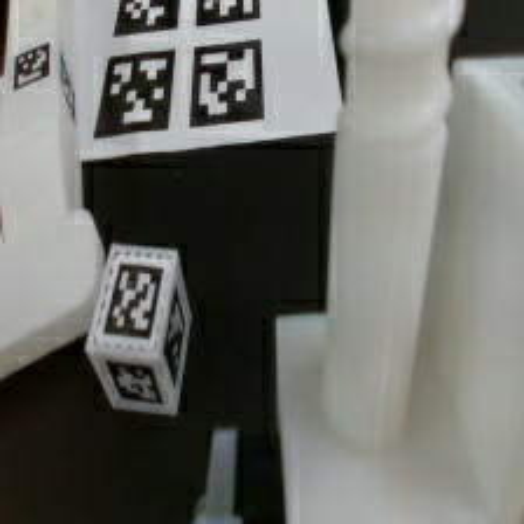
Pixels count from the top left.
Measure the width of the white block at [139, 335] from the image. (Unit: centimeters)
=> The white block at [139, 335]: about 4.1 centimeters.
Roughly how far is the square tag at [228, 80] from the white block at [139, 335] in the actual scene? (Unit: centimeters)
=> Close to 13.5 centimeters.
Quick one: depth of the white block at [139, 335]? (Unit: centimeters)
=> 14.8 centimeters, roughly.
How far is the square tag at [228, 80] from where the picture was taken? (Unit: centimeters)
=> The camera is 24.9 centimeters from the square tag at [228, 80].
